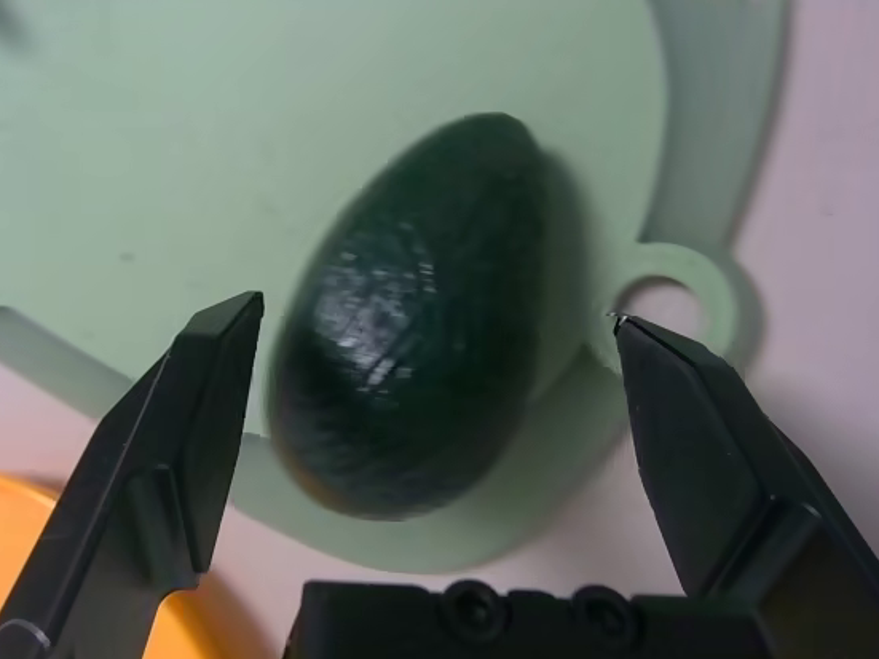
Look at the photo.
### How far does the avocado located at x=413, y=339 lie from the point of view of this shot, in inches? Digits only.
4.2

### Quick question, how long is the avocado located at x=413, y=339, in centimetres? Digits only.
8.6

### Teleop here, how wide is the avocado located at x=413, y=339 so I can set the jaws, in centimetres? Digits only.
4.8

